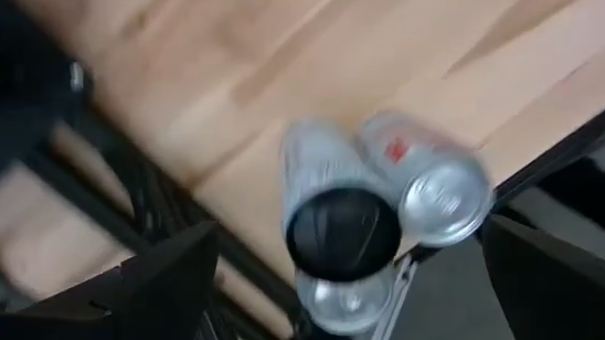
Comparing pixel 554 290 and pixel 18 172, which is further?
pixel 18 172

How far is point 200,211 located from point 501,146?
0.920 ft

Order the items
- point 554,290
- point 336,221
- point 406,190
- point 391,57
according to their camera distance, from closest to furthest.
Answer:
point 554,290 < point 336,221 < point 406,190 < point 391,57

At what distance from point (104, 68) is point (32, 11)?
5.8 cm

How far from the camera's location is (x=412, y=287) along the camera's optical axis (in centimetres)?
37.4

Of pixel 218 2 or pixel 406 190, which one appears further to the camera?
pixel 218 2

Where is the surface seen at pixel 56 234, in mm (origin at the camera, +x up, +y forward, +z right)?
(-57, 317, -218)

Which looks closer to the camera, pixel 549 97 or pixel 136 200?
pixel 136 200

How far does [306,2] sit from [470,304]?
350 mm

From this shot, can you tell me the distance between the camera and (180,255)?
0.08m

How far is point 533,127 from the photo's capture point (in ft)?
1.06

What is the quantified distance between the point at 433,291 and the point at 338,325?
20.3cm

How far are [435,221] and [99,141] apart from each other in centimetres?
24.4

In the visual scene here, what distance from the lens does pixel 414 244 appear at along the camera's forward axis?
357mm

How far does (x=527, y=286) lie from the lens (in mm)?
83

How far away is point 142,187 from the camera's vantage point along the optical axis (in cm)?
26.6

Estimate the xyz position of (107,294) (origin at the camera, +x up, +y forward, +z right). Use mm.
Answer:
(-22, 63, -35)

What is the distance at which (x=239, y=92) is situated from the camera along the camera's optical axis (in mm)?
290

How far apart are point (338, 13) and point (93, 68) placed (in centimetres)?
19.2

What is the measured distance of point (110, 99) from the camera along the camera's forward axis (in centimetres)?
28.3

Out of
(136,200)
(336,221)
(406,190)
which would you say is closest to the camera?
(336,221)

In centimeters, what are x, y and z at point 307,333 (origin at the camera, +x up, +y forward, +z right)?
(-16.2, 34.9, 0.5)

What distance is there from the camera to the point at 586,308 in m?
0.07
